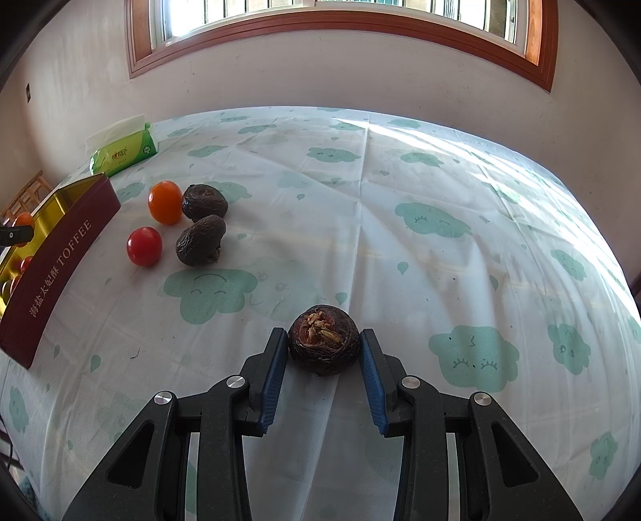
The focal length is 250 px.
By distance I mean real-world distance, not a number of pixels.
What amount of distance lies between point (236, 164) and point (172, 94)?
0.81 m

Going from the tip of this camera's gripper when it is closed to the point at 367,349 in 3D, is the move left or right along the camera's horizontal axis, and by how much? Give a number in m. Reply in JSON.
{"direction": "right", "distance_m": 0.019}

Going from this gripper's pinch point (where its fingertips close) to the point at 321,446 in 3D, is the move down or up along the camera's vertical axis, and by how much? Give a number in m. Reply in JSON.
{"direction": "down", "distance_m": 0.043}

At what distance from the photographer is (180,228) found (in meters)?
0.19

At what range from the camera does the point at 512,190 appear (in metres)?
0.26

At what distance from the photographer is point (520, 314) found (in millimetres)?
135

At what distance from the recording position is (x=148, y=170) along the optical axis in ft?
0.93

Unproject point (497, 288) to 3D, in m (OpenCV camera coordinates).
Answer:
(0.130, 0.013, 0.149)

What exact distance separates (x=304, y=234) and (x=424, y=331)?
108 millimetres

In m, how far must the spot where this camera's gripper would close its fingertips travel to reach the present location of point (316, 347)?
0.02

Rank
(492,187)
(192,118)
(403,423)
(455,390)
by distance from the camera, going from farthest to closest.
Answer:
(192,118) > (492,187) > (455,390) > (403,423)

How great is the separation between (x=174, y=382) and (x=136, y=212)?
0.20 meters

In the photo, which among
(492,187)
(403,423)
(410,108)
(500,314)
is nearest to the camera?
(403,423)

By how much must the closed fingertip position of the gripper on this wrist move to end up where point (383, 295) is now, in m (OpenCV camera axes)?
(0.037, -0.022, 0.017)

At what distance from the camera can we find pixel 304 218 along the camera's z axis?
0.637 ft

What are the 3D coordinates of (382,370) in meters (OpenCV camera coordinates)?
(0.023, 0.037, 0.084)

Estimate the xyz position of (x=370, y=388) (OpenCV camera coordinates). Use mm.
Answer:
(20, 46, 89)

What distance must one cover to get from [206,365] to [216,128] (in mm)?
434

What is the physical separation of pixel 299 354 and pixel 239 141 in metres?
0.33

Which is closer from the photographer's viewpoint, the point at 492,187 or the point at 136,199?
the point at 136,199

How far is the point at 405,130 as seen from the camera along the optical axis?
1.190 ft

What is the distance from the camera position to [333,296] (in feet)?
0.48

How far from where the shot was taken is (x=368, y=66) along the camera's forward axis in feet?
1.65

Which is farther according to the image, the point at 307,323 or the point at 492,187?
the point at 492,187

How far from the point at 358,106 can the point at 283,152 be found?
48.9cm

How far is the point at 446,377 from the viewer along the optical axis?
0.11 metres

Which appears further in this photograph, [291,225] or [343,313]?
[291,225]
